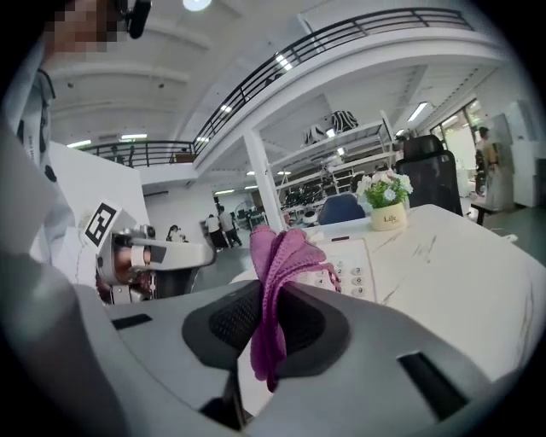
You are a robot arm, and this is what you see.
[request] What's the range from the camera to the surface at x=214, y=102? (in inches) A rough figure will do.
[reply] 124 inches.
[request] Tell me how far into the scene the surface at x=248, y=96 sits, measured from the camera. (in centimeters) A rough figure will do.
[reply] Approximately 216 centimeters.
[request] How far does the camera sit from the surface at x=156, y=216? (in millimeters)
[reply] Somewhere near 3301 millimeters.
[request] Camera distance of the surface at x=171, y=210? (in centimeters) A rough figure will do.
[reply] 368 centimeters or so.
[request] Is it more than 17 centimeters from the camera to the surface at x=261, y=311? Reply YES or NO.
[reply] NO.
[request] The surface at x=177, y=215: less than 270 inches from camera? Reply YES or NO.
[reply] YES.
